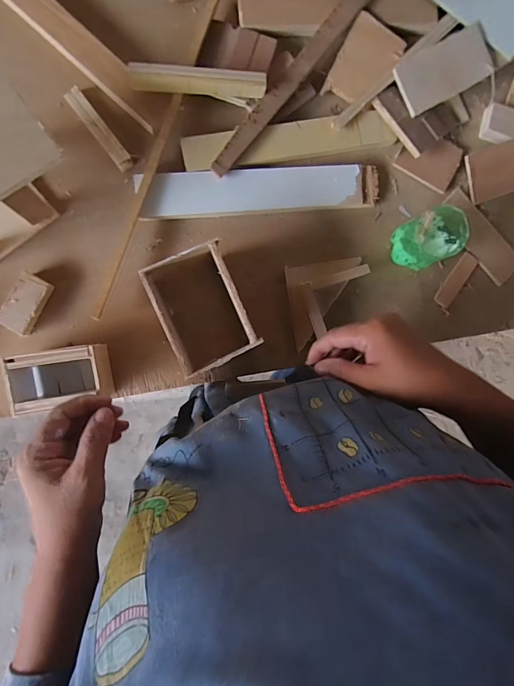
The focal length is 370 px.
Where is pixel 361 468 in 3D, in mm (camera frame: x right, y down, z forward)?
(68, 81, 239)

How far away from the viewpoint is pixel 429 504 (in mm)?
199

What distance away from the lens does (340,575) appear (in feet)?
0.590

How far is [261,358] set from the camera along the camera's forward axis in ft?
1.455

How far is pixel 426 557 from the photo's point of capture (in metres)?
0.177

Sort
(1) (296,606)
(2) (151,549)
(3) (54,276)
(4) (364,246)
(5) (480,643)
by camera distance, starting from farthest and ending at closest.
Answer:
(4) (364,246) > (3) (54,276) > (2) (151,549) > (1) (296,606) > (5) (480,643)

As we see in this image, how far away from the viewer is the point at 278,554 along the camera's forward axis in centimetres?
19.5

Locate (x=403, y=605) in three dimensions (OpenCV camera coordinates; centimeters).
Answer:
(6.4, 11.5, 16.2)

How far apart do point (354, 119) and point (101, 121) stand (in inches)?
11.30

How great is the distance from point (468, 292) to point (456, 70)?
0.259 meters

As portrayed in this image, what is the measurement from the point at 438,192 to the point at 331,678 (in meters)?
0.486

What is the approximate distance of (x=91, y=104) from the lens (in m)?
0.406

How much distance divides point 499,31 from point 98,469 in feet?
2.146

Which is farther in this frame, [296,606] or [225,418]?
[225,418]

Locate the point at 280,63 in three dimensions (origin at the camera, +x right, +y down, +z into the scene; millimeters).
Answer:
(27, -315, 417)

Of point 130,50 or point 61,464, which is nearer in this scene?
point 61,464

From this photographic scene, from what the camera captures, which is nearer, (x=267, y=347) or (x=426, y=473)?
(x=426, y=473)

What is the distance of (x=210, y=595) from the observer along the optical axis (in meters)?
0.185

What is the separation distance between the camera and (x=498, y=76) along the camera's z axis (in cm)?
46.1

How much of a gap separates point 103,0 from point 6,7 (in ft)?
0.331

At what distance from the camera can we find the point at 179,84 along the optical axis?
1.271 ft

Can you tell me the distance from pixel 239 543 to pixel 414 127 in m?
0.474

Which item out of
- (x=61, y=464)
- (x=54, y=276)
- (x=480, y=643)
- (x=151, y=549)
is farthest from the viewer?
(x=54, y=276)
